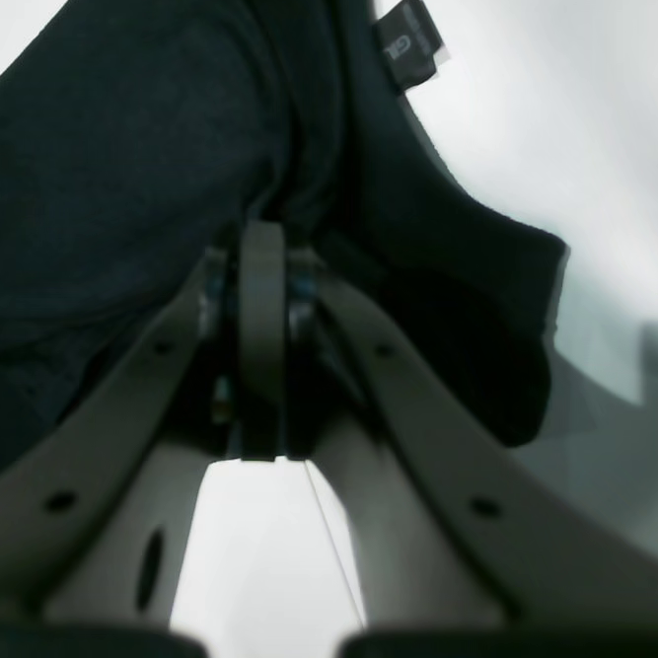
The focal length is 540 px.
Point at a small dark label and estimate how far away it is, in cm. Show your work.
Location: (411, 38)
Edges: (392, 9), (427, 80)
Size in the image = sqrt((427 - 392)^2 + (80 - 9)^2) = 79 px
Actual size: about 2.6 cm
Distance from the camera = focal length * actual size / size in the image = 540 * 2.6 / 79 = 17.8 cm
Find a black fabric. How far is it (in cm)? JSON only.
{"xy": [110, 182], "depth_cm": 22.8}
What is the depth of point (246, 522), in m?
0.236
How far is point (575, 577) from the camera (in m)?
0.050
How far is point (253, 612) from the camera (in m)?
0.242
